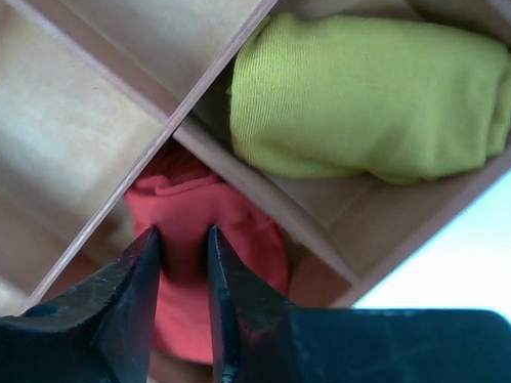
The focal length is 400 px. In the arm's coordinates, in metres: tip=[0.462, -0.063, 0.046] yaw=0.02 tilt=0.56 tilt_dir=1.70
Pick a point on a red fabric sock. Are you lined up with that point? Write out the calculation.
Red fabric sock: pixel (179, 197)
Spot straight below the gripper: (183, 239)
Gap right in the picture ≈ 0.000 m
Gap up in the picture ≈ 0.021 m
Picture right, in the arm's axes = (cos(yaw), sin(yaw)) = (cos(0.02), sin(0.02)) = (1.000, 0.020)
Picture up, in the arm's axes = (-sin(yaw), cos(yaw)) = (-0.020, 1.000)
Move = gap right × picture right + gap up × picture up = 0.000 × (1.000, 0.020) + 0.021 × (-0.020, 1.000) = (0.000, 0.021) m
Target = tip + move = (0.462, -0.063) + (0.000, 0.021) = (0.462, -0.042) m
Distance to move = √(0.000² + 0.021²) = 0.021 m
Lined up (within 0.02 m)? 0.021 ≥ 0.02, so no
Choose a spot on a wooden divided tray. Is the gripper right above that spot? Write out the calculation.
Wooden divided tray: pixel (31, 73)
Spot straight below the gripper: (183, 239)
Gap right in the picture ≈ -0.065 m
Gap up in the picture ≈ 0.058 m
Picture right, in the arm's axes = (cos(yaw), sin(yaw)) = (cos(0.02), sin(0.02)) = (1.000, 0.020)
Picture up, in the arm's axes = (-sin(yaw), cos(yaw)) = (-0.020, 1.000)
Move = gap right × picture right + gap up × picture up = -0.065 × (1.000, 0.020) + 0.058 × (-0.020, 1.000) = (-0.066, 0.057) m
Target = tip + move = (0.462, -0.063) + (-0.066, 0.057) = (0.396, -0.006) m
Distance to move = √((-0.066)² + 0.057²) = 0.087 m
Lined up (within 0.02 m)? 0.087 ≥ 0.02, so no
